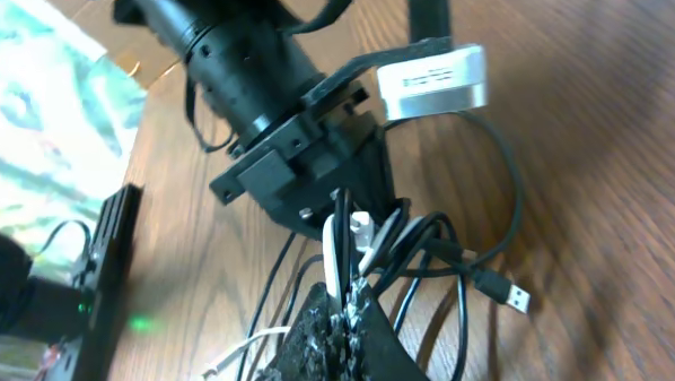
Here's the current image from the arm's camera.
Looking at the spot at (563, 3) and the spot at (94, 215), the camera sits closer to the spot at (563, 3).
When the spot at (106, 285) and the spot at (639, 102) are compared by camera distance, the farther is the spot at (106, 285).
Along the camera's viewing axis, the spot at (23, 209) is 1.065 m out.
